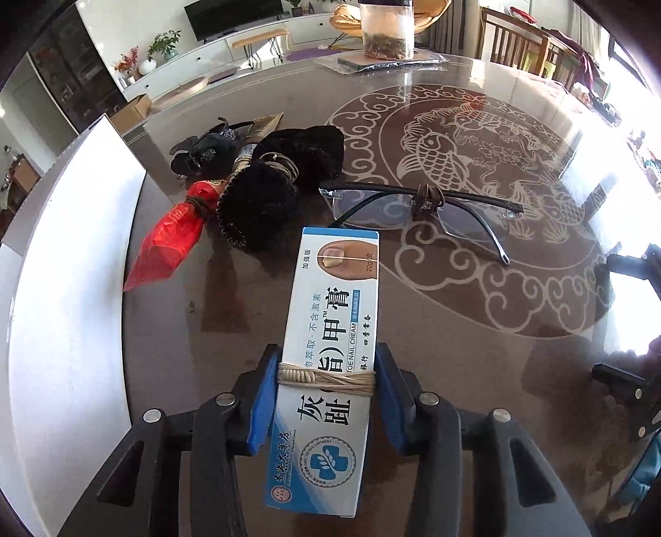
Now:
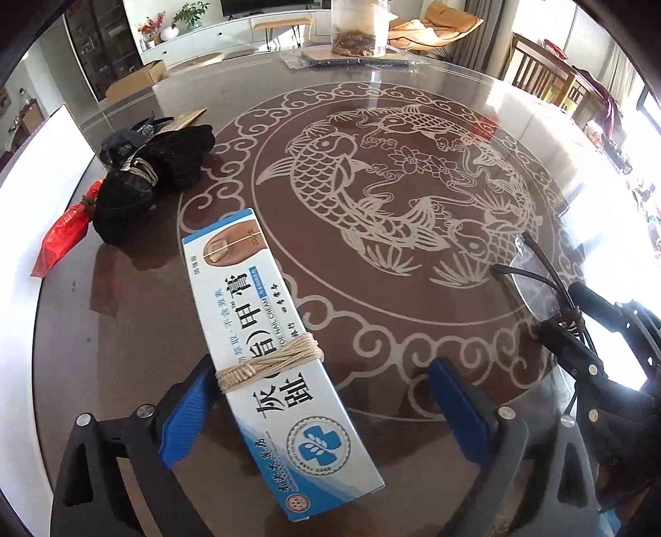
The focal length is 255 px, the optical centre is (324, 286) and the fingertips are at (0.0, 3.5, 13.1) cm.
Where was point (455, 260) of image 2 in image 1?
[549, 224]
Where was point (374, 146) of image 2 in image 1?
[465, 143]
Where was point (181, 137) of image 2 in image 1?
[317, 133]
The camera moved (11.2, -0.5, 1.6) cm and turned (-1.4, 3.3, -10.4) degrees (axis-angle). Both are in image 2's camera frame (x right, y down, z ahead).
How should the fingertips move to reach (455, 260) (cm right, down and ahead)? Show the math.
Match in image 1: (549, 224)
Lens distortion: too large to triangulate
Depth by eye ≈ 14.5 cm
Right of the camera ≈ 8.3 cm
Down from the camera ≈ -1.7 cm
From the fingertips = (right, down, depth) - fingertips = (8.3, -1.7, 14.5) - (0.0, 3.5, 13.1) = (8.3, -5.2, 1.4) cm
Between the fingers? no
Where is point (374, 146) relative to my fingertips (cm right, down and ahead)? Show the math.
Match in image 1: (465, 143)
Lens distortion: too large to triangulate
Depth by eye ≈ 18.4 cm
Right of the camera ≈ 4.2 cm
Down from the camera ≈ -11.6 cm
From the fingertips = (right, down, depth) - fingertips = (4.2, -11.6, 18.4) - (0.0, 3.5, 13.1) = (4.2, -15.1, 5.3) cm
Between the fingers? no
